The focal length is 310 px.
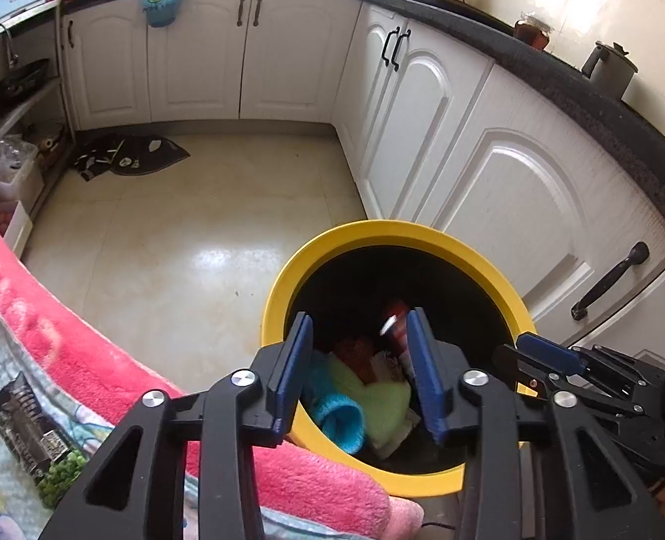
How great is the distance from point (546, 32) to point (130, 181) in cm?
140.5

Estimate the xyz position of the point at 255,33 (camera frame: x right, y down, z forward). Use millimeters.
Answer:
(-312, -876, 875)

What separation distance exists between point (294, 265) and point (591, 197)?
13.02 inches

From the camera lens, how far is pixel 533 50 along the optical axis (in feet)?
0.808

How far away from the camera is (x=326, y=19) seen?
87.0 cm

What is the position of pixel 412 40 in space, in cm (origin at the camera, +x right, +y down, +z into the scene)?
(18.8, -56.2, 58.0)

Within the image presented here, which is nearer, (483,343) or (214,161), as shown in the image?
(483,343)

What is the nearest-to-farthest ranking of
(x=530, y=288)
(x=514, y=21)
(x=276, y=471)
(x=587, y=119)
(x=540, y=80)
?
1. (x=276, y=471)
2. (x=587, y=119)
3. (x=540, y=80)
4. (x=530, y=288)
5. (x=514, y=21)

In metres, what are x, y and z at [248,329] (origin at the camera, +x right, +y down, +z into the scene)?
(-0.216, 0.154, 0.761)

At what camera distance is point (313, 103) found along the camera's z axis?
3.885ft

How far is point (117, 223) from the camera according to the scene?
0.861 m

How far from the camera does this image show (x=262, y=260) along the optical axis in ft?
2.971

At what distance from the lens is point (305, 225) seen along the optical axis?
3.358ft

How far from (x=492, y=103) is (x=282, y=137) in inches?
43.55

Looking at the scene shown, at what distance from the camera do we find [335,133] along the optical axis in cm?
135.2

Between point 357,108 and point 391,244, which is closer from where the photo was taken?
point 391,244

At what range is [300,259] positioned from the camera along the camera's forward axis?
272mm

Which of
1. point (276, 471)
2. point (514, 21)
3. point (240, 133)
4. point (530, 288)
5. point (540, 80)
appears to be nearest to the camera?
point (276, 471)

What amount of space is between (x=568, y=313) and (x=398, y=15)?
0.831m

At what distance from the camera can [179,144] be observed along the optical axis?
1160mm

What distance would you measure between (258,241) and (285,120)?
0.643 metres

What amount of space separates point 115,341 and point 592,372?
0.909 meters
